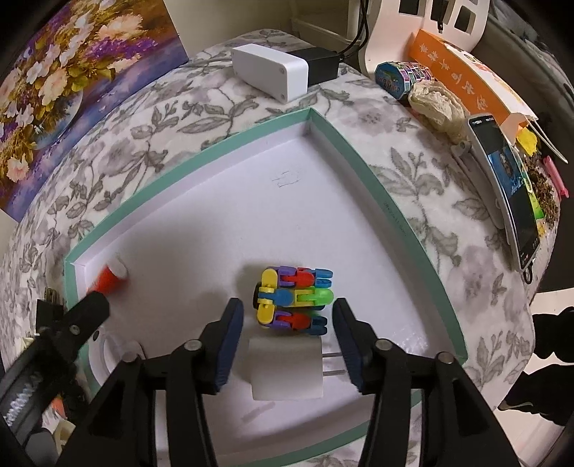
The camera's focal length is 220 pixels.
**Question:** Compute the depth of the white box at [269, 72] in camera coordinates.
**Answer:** 0.180 metres

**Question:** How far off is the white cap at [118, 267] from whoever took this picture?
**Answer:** 0.152 metres

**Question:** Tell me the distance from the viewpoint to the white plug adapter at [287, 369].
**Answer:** 0.111 metres

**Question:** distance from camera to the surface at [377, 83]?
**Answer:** 0.216 metres

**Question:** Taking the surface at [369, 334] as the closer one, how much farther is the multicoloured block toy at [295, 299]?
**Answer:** 0.034 metres

